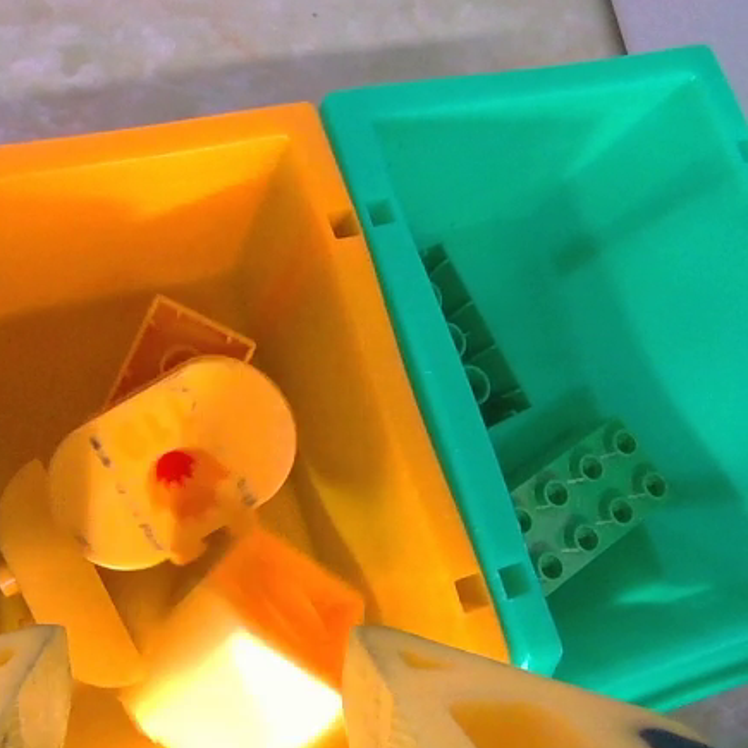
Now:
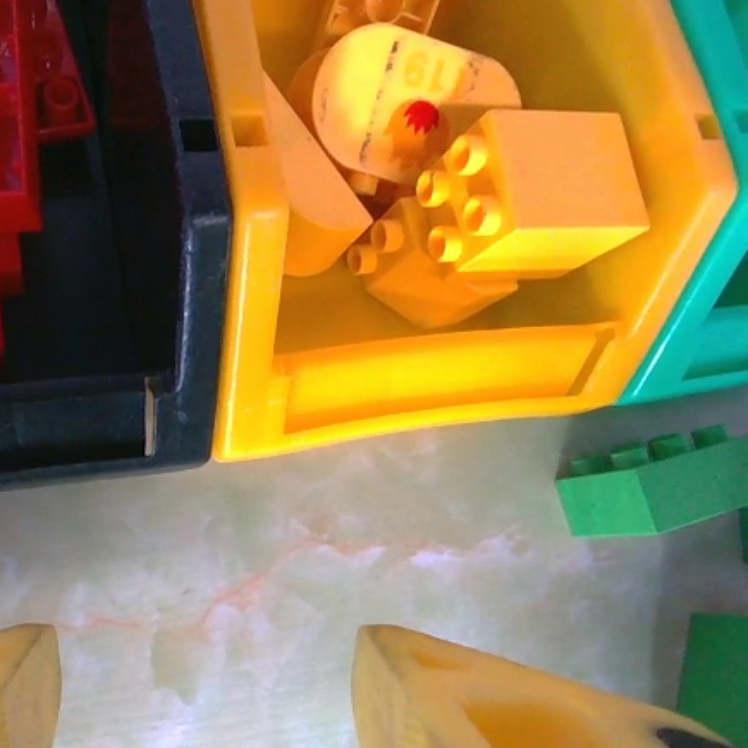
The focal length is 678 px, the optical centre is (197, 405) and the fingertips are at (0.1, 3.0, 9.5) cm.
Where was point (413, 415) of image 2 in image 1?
out of view
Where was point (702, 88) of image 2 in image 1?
[463, 543]
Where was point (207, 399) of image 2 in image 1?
out of view
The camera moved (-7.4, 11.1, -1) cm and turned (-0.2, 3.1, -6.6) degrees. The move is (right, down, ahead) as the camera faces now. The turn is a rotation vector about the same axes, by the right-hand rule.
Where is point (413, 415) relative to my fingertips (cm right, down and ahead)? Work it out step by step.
Match in image 1: out of view, so can't triangulate
Depth by eye ~ 17.4 cm
Right of the camera = (x - centre x) * depth / focal length = (413 - 197) * 17.4 / 678 = 5.5 cm
Down from the camera = (y - centre y) * depth / focal length = (415 - 405) * 17.4 / 678 = 0.3 cm
Offset = (right, down, depth) - fingertips = (5.5, 0.3, 17.4) - (0.1, 3.0, 9.5) = (5.4, -2.7, 7.9) cm
Between the fingers? no
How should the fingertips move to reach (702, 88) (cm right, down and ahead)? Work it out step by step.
Match in image 1: (463, 543)
Lens distortion: small
With the camera's turn undone = (463, 543) rotated by (0.2, -3.1, 6.6) degrees = (404, 565)
Disparity in y = 565 - 88 = 477 px
Pixels from centre = 565 - 405 = 160 px
Depth = (focal length * move down - pixels from centre * move ahead) / disparity = (678 * 11.1 - 160 * (-1)) / 477 = (7525.8 - (-160)) / 477 = 7685.8 / 477 = 16.1 cm
Right of the camera = (x - centre x) * depth / focal length = (702 - 197) * 16.1 / 678 = 12.0 cm
Down from the camera = (y - centre y) * depth / focal length = (88 - 405) * 16.1 / 678 = -7.5 cm
Offset = (right, down, depth) - fingertips = (12.0, -7.5, 16.1) - (0.1, 3.0, 9.5) = (11.9, -10.5, 6.6) cm
Between the fingers? no
